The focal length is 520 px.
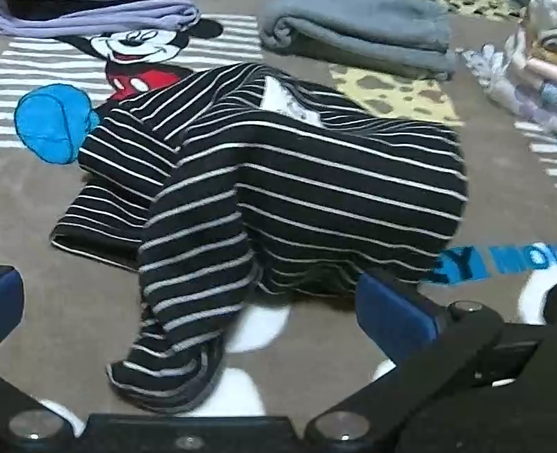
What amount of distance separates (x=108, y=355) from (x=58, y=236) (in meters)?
0.09

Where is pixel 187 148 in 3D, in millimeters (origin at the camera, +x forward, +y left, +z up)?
(260, 46, 40)

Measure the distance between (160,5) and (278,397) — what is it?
48.4 cm

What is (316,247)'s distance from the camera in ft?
0.94

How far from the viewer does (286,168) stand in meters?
0.27

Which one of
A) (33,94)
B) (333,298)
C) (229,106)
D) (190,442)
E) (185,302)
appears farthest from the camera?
(33,94)

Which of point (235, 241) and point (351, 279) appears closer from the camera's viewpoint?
point (235, 241)

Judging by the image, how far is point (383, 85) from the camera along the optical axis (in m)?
0.57

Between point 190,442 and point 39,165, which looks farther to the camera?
point 39,165

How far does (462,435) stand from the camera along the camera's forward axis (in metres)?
0.07

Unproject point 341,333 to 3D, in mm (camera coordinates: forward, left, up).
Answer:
(327, -42, -69)

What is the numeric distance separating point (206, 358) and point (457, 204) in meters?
0.16

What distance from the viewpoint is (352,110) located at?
1.228ft

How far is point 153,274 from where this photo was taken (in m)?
0.26

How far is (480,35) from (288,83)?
57.0 cm

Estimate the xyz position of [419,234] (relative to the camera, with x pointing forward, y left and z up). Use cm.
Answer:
(28.7, -8.0, -0.6)

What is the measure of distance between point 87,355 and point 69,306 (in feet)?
0.12

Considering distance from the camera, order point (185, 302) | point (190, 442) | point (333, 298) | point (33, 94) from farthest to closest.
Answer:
point (33, 94) > point (333, 298) > point (185, 302) > point (190, 442)

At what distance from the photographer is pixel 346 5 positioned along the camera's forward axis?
1.910ft

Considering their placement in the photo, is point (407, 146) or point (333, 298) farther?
point (333, 298)

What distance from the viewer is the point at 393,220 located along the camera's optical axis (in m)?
0.28

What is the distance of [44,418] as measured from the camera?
0.06 m

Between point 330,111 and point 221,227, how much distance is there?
0.15m
